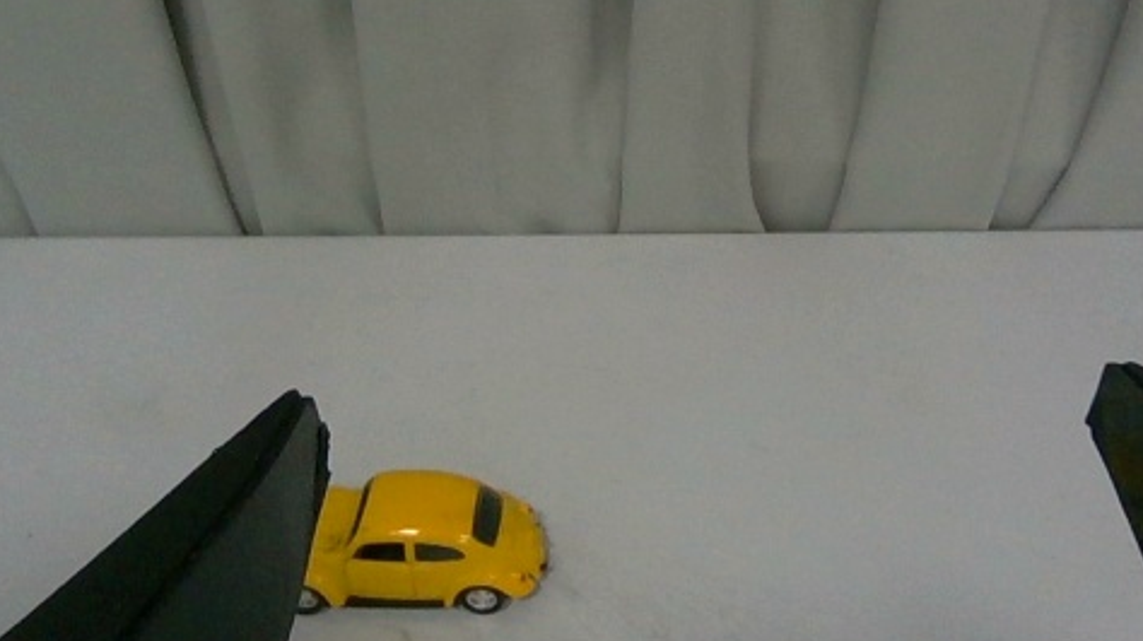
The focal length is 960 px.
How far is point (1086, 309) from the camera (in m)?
0.54
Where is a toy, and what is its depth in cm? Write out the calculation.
Pixel: (423, 540)
Edges: (424, 471), (424, 606)
Size in pixels = 606 - 471 = 135 px
Physical size: about 5.1 cm
Depth = focal length * physical size / size in pixels = 960 * 5.1 / 135 = 36.3 cm
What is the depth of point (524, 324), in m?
0.53
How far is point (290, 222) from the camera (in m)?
0.59
